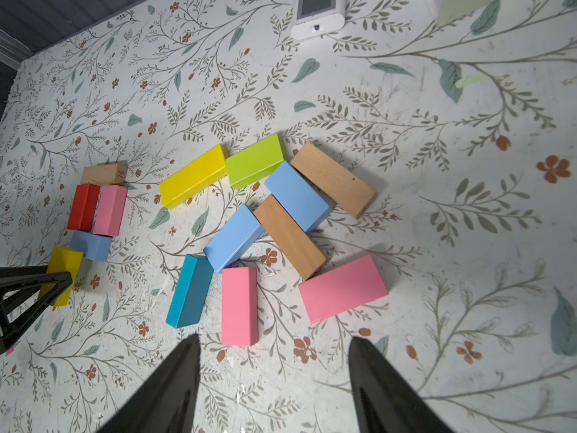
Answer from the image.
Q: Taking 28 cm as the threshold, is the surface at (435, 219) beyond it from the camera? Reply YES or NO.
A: NO
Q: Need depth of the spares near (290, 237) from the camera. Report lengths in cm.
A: 20.9
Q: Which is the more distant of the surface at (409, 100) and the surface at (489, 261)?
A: surface at (409, 100)
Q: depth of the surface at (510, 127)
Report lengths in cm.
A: 18.2
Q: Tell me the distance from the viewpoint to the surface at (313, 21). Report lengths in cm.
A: 24.6
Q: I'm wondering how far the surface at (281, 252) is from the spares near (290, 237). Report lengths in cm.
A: 2.2
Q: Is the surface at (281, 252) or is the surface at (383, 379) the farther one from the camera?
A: surface at (281, 252)
